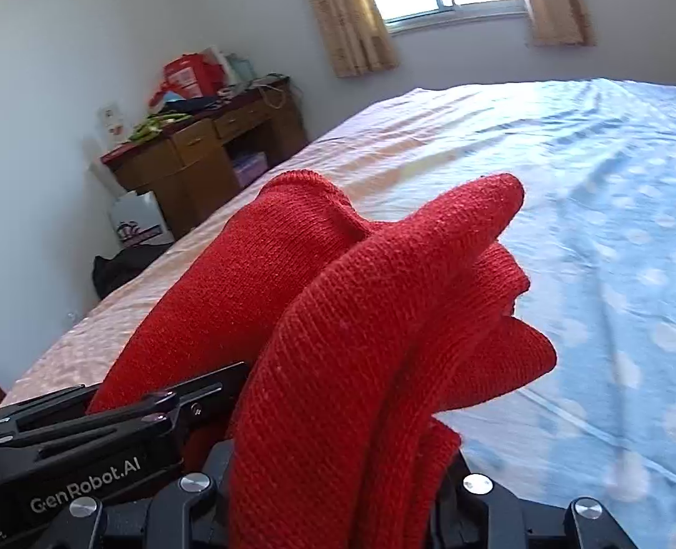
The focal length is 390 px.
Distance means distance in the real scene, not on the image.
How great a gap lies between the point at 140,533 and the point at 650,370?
268 millimetres

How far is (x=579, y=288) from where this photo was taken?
261 mm

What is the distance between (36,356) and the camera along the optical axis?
1.417 metres

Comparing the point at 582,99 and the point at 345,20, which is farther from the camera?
the point at 345,20

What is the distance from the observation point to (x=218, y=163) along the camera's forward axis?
1.794 metres

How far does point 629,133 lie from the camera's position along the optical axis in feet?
1.675

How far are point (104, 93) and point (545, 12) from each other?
7.739 ft

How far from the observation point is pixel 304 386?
75 mm

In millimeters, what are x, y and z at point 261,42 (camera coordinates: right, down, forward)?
(-494, -1555, 2186)

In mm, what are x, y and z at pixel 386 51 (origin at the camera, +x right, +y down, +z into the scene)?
(274, -1270, 1909)

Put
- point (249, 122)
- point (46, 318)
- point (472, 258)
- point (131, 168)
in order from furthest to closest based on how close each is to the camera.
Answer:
point (249, 122) → point (131, 168) → point (46, 318) → point (472, 258)

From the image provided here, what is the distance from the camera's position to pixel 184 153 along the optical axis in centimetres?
162.1

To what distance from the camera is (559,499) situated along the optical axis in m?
0.139

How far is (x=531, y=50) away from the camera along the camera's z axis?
5.318 ft

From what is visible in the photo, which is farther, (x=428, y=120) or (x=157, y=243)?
(x=157, y=243)

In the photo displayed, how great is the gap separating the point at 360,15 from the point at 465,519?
2311mm

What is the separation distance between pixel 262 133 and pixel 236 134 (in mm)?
288

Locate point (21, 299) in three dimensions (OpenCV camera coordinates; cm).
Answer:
(-149.9, 7.6, 136.8)

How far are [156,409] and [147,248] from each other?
181.2 centimetres

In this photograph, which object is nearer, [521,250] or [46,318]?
[521,250]

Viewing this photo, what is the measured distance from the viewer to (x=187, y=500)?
0.066m

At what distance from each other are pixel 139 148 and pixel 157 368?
184.0cm

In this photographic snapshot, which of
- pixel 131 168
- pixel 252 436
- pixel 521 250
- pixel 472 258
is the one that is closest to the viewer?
pixel 252 436
